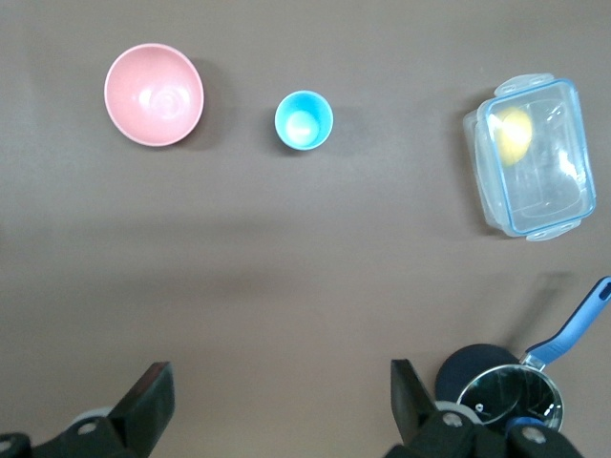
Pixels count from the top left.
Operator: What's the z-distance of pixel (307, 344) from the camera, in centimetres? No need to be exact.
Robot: 62 centimetres
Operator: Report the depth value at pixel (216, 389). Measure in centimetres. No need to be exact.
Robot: 62 centimetres
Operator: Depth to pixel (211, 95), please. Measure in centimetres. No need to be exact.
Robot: 56 centimetres
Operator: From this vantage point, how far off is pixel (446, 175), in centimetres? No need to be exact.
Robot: 59 centimetres
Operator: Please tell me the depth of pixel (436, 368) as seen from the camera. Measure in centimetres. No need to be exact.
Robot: 63 centimetres
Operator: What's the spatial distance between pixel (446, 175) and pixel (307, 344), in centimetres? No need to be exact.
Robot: 36 centimetres
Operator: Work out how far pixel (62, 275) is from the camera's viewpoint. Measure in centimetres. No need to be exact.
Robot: 59 centimetres
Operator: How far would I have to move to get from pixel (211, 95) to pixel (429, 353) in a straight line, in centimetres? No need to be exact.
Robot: 55 centimetres
